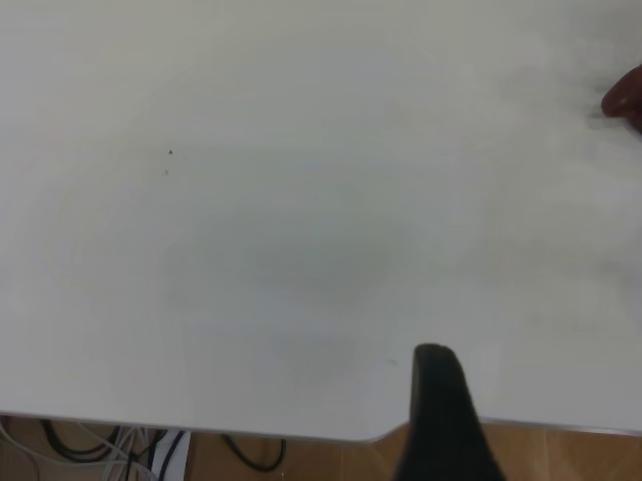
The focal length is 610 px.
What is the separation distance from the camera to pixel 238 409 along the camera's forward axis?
1.486 feet

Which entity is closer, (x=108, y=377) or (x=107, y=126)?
(x=108, y=377)

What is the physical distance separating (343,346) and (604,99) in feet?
1.08

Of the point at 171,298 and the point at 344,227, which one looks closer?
the point at 171,298

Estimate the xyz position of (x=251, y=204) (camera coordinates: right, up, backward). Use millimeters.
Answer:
(-66, 37, -527)

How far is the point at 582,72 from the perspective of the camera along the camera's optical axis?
60.7 centimetres

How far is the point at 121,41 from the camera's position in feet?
1.96

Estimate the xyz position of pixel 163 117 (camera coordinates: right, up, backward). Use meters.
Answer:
(-0.150, 0.119, -0.561)

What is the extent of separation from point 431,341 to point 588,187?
0.21 meters

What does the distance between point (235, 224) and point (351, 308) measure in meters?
0.12

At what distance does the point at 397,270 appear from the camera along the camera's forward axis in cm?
50.6

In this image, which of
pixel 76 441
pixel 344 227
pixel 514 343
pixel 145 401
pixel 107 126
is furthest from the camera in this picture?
pixel 76 441

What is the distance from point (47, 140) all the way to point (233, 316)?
9.25 inches

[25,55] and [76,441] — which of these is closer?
[25,55]

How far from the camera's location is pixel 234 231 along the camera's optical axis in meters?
0.51

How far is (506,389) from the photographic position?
0.47 meters

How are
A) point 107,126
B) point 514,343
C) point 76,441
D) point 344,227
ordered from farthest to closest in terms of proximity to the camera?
1. point 76,441
2. point 107,126
3. point 344,227
4. point 514,343

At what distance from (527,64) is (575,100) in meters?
0.06

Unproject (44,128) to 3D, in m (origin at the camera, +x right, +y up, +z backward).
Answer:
(-0.251, 0.106, -0.550)

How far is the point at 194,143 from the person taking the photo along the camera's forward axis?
551 millimetres

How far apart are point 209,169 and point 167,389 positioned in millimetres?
193

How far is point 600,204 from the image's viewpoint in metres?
0.54

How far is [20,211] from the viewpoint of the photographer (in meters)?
0.51
